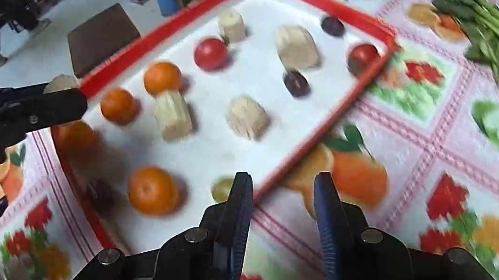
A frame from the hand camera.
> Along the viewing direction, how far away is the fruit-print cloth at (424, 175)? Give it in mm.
193
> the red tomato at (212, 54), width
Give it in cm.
3.3
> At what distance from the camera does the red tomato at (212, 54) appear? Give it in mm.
258
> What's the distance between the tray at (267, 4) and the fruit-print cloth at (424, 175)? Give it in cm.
26.2
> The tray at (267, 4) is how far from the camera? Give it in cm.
34.1
